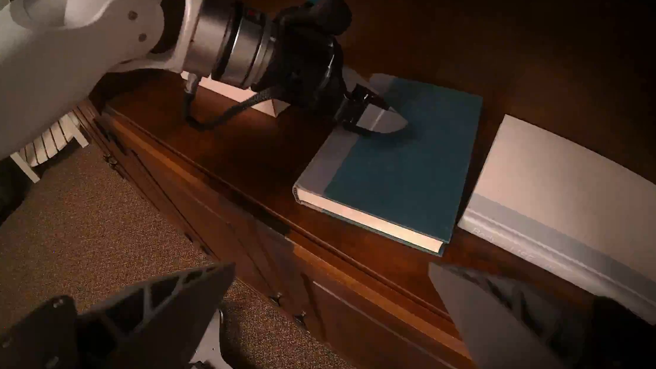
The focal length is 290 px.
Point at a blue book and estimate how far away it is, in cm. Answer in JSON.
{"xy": [395, 184], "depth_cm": 29.0}
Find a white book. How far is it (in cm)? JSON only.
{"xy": [552, 202], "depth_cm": 27.9}
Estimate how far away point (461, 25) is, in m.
0.328
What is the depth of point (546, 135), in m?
0.342
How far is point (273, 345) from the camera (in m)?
0.914
